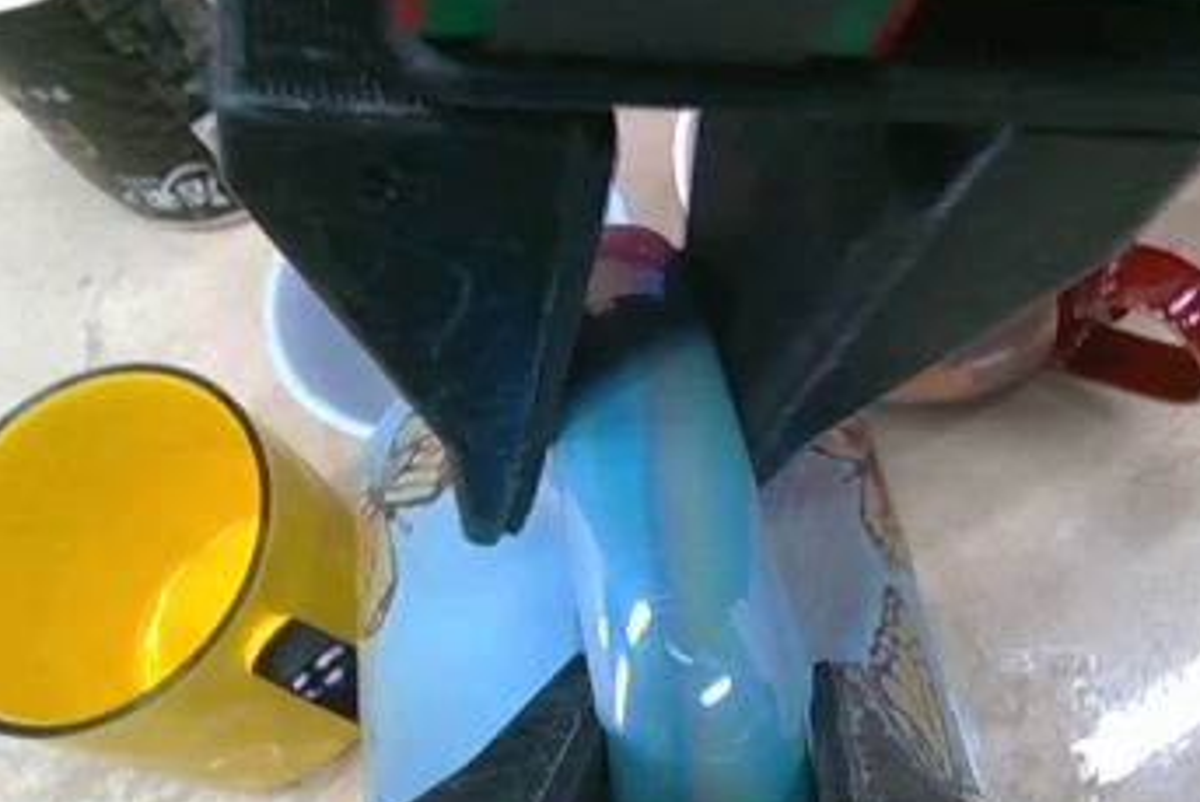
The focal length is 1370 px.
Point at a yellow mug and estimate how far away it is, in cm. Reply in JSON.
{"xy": [134, 565], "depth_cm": 36.4}
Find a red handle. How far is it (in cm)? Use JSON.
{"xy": [1145, 281], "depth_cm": 29.4}
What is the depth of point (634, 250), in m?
0.151
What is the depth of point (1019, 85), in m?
0.088
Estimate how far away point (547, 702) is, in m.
0.128
